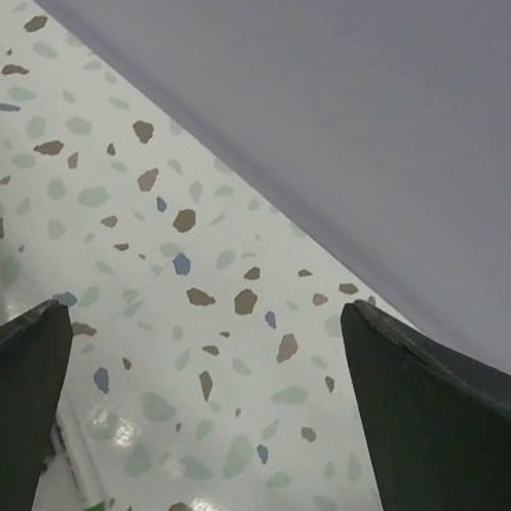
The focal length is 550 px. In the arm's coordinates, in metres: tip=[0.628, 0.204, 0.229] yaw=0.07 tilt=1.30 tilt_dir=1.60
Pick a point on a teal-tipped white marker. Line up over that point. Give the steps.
Teal-tipped white marker: pixel (76, 450)
Where the gripper would land: (160, 410)
Offset right in the picture: about -0.048 m
Offset up in the picture: about -0.024 m
Picture right, in the arm's axes = (cos(yaw), sin(yaw)) = (cos(0.07), sin(0.07)) = (0.998, 0.070)
Picture up, in the arm's axes = (-sin(yaw), cos(yaw)) = (-0.070, 0.998)
Move = offset right * picture right + offset up * picture up = -0.048 * (0.998, 0.070) + (-0.024) * (-0.070, 0.998) = (-0.046, -0.027) m
Goal = tip + move = (0.628, 0.204) + (-0.046, -0.027) = (0.582, 0.177) m
Distance to move = sqrt((-0.046)^2 + (-0.027)^2) = 0.053 m
Lined up before moving (within 0.02 m)? 0.053 >= 0.02, so no
